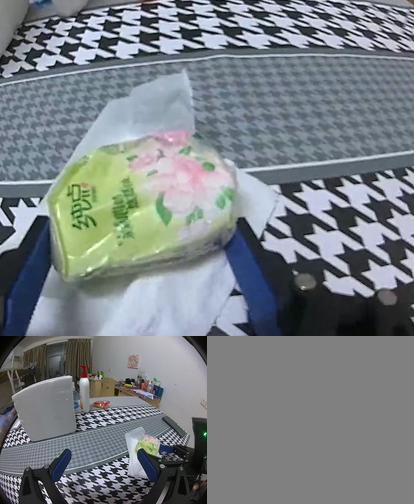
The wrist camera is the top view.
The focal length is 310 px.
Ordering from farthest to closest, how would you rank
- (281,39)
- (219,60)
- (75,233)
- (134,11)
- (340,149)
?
(134,11), (281,39), (219,60), (340,149), (75,233)

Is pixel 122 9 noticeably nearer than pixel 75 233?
No

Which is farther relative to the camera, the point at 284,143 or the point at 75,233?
the point at 284,143

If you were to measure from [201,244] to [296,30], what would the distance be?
22.0 centimetres

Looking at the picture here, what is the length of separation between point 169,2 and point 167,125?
0.207 m

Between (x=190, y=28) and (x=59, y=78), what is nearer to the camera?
(x=59, y=78)

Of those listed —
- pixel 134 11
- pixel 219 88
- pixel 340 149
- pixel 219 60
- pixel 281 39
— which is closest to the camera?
pixel 340 149

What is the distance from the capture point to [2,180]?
0.147 m

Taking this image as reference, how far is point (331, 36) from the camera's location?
0.797 ft

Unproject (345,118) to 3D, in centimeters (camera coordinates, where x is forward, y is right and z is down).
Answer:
(17.9, 8.9, -2.9)

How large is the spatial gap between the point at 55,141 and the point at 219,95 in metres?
0.106

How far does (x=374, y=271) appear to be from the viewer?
12.1 centimetres

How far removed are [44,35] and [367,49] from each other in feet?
1.023

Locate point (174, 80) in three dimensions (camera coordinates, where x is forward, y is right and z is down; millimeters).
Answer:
(143, -15, -42)

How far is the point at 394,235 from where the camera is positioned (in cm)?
13.1

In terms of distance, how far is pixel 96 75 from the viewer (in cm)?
20.5

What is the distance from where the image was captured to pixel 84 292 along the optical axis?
110 millimetres

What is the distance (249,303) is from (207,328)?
2.6cm

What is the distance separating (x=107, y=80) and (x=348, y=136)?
0.539ft

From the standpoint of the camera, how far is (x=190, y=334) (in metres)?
0.103

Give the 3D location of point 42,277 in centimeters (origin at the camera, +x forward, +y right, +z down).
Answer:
(8.7, -5.3, 3.8)

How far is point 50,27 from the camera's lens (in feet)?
0.865

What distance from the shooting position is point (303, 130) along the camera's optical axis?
173 mm
